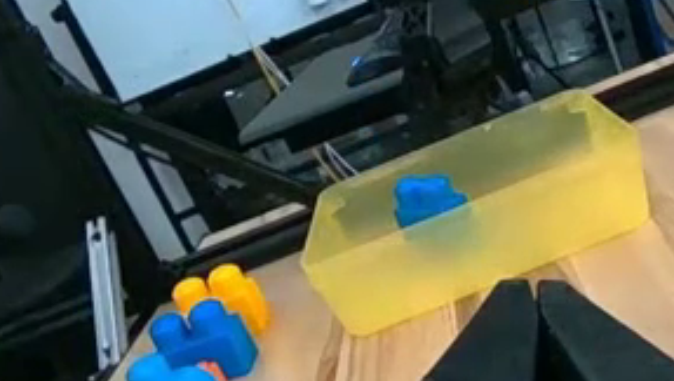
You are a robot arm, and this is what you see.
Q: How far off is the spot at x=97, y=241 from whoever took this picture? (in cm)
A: roughly 79.8 cm
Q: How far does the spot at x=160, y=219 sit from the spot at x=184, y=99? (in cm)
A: roughly 60.4 cm
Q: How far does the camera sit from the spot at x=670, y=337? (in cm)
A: roughly 39.2 cm
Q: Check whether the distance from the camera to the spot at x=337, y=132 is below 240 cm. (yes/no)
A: yes
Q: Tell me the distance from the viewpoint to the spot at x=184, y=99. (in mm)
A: roughly 3285 mm
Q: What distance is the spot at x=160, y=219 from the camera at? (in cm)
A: roughly 358.1 cm
